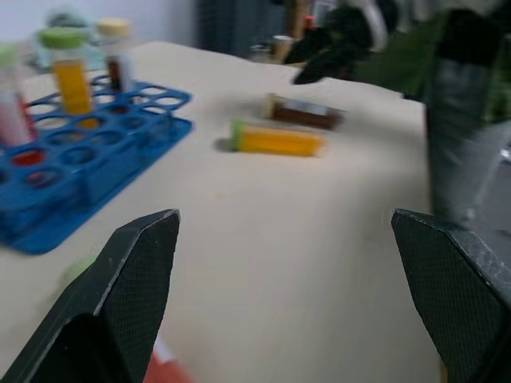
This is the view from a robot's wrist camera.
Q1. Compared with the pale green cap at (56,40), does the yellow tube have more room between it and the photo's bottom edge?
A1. no

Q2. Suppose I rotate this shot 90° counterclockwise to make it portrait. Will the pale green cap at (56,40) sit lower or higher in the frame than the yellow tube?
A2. lower

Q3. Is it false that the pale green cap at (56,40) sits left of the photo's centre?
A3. no

